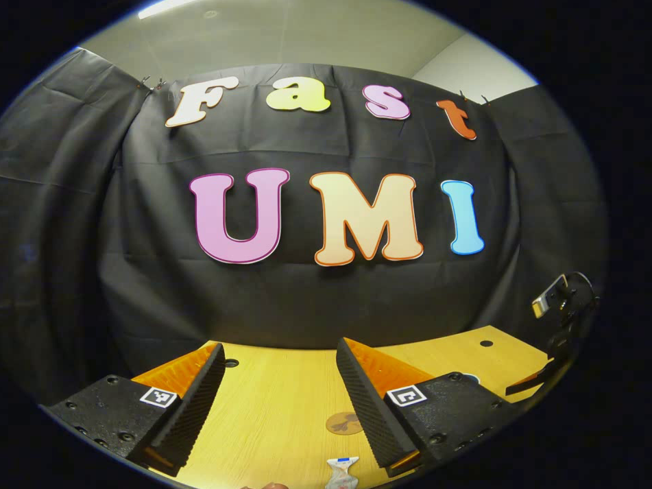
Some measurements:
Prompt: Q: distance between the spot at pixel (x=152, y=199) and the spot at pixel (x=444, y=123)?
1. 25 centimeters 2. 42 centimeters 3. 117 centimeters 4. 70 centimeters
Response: 3.

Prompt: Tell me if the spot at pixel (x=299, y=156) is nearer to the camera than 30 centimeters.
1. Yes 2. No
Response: 2.

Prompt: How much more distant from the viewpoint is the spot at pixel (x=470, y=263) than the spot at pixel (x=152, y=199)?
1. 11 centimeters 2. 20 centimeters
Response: 1.

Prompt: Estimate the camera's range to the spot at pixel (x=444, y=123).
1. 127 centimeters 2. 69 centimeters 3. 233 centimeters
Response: 2.

